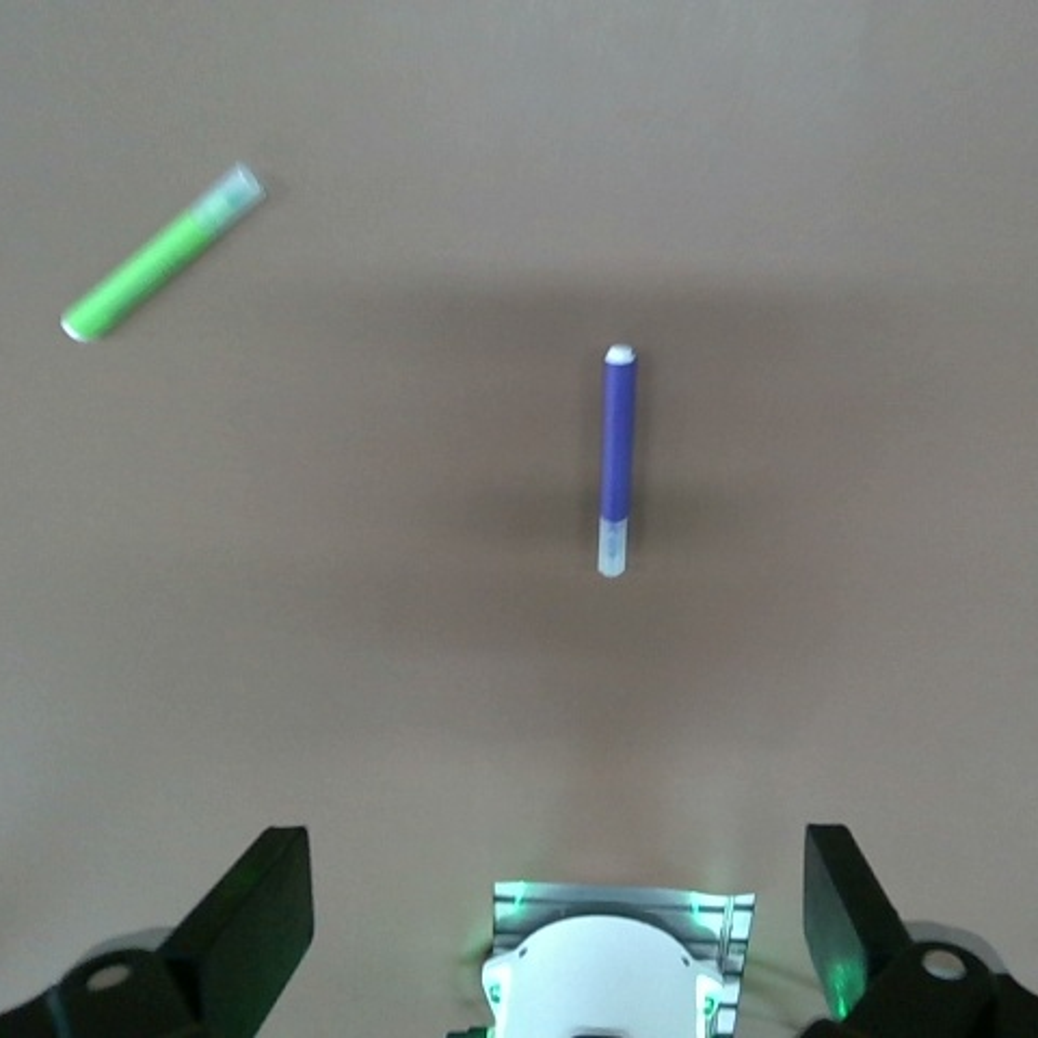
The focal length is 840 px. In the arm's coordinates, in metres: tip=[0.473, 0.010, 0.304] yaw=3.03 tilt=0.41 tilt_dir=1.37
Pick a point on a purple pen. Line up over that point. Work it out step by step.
Purple pen: pixel (617, 388)
Where the gripper would land: (613, 369)
Error right in the picture ≈ 0.002 m
Error up in the picture ≈ -0.010 m
Picture right, in the arm's axes = (cos(yaw), sin(yaw)) = (cos(3.03), sin(3.03)) = (-0.994, 0.111)
Picture up, in the arm's axes = (-sin(yaw), cos(yaw)) = (-0.111, -0.994)
Move = error right × picture right + error up × picture up = 0.002 × (-0.994, 0.111) + (-0.010) × (-0.111, -0.994) = (-0.001, 0.010) m
Target = tip + move = (0.473, 0.010) + (-0.001, 0.010) = (0.472, 0.020) m
Distance to move = √((-0.001)² + 0.010²) = 0.010 m
Lined up already (within 0.02 m)? 0.010 < 0.02, so yes
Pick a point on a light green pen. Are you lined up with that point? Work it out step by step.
Light green pen: pixel (238, 193)
Where the gripper would land: (613, 369)
Error right in the picture ≈ -0.178 m
Error up in the picture ≈ 0.087 m
Picture right, in the arm's axes = (cos(yaw), sin(yaw)) = (cos(3.03), sin(3.03)) = (-0.994, 0.111)
Picture up, in the arm's axes = (-sin(yaw), cos(yaw)) = (-0.111, -0.994)
Move = error right × picture right + error up × picture up = -0.178 × (-0.994, 0.111) + 0.087 × (-0.111, -0.994) = (0.167, -0.106) m
Target = tip + move = (0.473, 0.010) + (0.167, -0.106) = (0.640, -0.096) m
Distance to move = √(0.167² + (-0.106)²) = 0.198 m
Lined up (within 0.02 m)? 0.198 ≥ 0.02, so no
